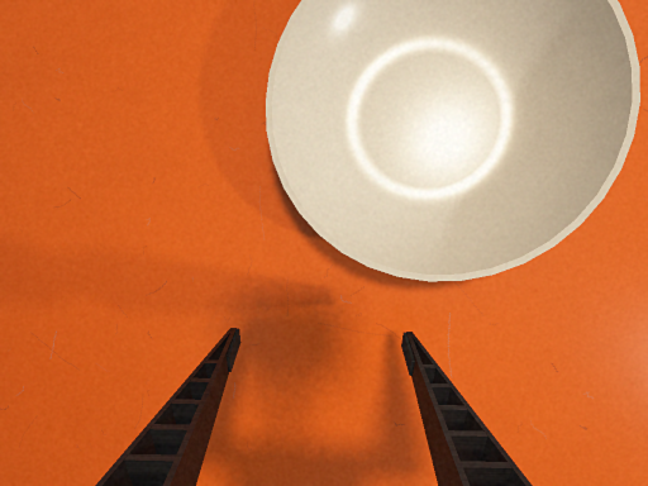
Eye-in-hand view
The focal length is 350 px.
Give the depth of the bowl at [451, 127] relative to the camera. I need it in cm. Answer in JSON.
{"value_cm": 18.0}

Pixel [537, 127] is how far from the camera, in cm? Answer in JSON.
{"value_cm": 17.1}

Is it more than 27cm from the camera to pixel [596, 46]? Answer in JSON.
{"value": false}

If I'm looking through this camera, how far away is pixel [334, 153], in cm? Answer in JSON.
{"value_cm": 18.5}

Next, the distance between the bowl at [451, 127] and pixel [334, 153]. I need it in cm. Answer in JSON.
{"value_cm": 6.1}

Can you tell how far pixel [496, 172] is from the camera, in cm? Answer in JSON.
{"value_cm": 17.7}

